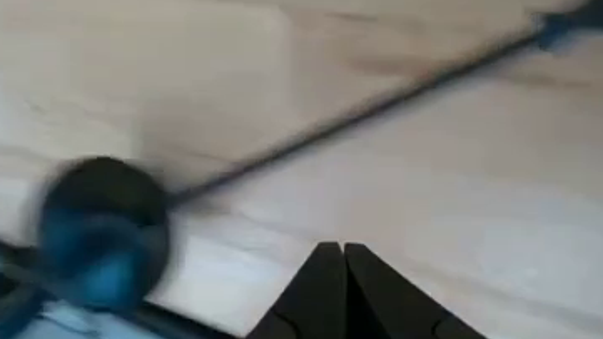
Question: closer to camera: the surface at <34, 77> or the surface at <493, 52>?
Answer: the surface at <493, 52>

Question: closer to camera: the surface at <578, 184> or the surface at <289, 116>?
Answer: the surface at <578, 184>

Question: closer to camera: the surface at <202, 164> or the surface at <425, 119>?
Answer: the surface at <425, 119>

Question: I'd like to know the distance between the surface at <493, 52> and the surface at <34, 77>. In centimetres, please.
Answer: ~21.0 centimeters

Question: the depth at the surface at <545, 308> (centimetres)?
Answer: ~19.0 centimeters

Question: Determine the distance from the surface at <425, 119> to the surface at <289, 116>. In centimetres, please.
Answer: ~5.0 centimeters

